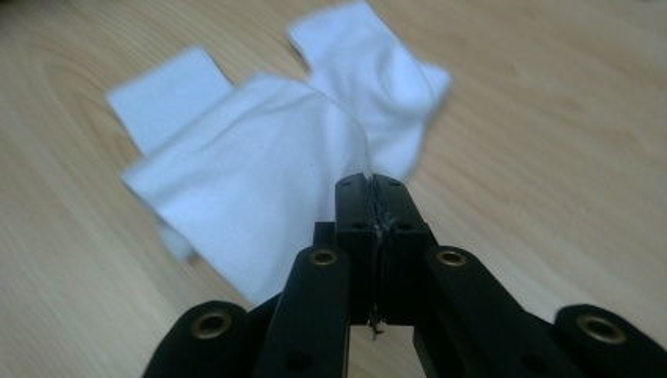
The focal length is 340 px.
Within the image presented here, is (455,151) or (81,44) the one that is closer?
(455,151)

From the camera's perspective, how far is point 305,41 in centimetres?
24.0

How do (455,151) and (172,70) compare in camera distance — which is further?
(172,70)

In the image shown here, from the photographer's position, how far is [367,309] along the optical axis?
3.23 inches

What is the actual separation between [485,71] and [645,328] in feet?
0.583

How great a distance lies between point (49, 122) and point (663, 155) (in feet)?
1.296

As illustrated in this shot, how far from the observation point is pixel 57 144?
0.699ft

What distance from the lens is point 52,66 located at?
241 mm

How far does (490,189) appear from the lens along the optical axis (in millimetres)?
204

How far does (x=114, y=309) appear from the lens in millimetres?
172

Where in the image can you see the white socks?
(260,156)

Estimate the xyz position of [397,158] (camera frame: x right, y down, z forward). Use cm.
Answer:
(3.9, -1.8, 20.5)

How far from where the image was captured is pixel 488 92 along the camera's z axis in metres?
0.237

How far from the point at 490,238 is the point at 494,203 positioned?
0.022m

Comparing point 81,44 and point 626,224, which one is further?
point 81,44

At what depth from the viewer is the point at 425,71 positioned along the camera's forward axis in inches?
8.72

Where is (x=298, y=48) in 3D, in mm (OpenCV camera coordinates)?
(-25, -100, 243)
